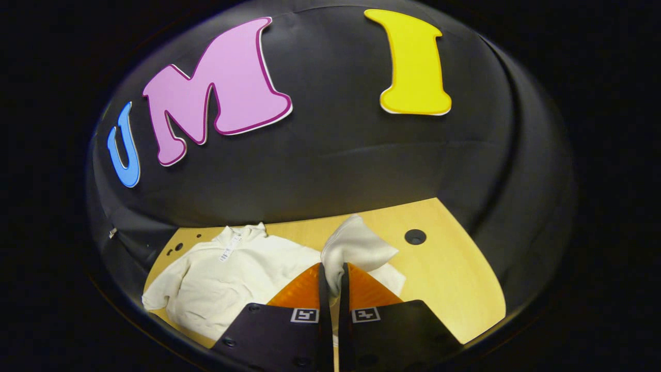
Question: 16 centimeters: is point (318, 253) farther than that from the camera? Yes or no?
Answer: Yes

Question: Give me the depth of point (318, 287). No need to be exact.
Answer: Approximately 9 centimeters

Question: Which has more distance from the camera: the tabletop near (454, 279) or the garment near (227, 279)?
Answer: The garment

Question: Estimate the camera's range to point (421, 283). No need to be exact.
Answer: Approximately 24 centimeters

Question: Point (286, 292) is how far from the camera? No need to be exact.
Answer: Approximately 8 centimeters

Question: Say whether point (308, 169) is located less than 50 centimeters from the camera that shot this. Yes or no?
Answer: Yes

